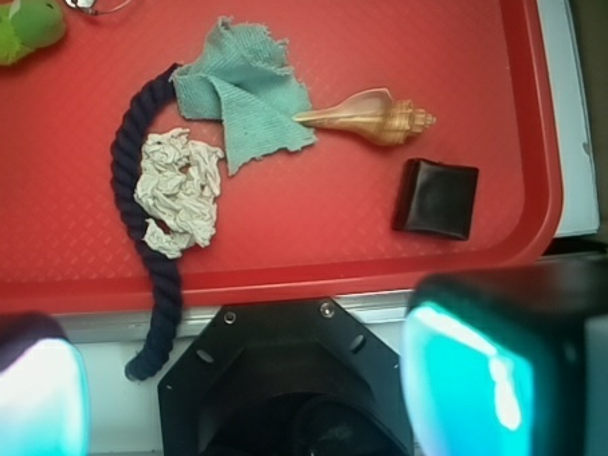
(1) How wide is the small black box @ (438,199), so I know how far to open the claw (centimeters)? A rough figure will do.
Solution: 5 cm.
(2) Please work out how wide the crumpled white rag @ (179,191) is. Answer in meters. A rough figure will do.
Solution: 0.05 m.
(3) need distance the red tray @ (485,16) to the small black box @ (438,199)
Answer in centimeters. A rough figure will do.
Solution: 14 cm.
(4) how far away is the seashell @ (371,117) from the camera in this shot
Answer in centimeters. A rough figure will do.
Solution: 27 cm.
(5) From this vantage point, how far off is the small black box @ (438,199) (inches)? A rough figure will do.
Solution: 10 in.
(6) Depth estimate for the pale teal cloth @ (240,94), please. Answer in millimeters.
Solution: 259 mm.
